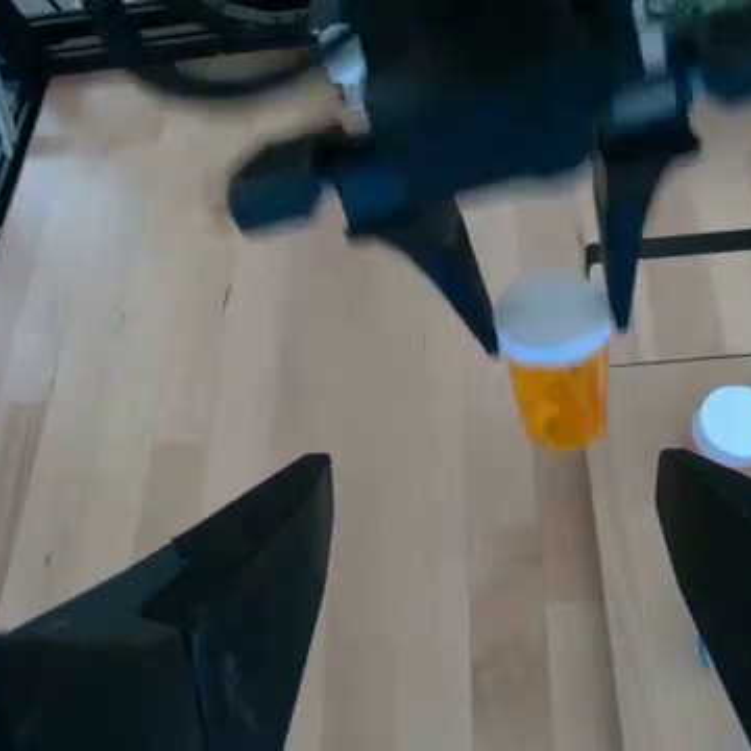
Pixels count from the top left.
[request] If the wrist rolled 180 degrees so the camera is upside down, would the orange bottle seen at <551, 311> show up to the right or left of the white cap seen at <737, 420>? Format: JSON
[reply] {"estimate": "right"}
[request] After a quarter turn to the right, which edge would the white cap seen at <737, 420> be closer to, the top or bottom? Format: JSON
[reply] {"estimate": "bottom"}
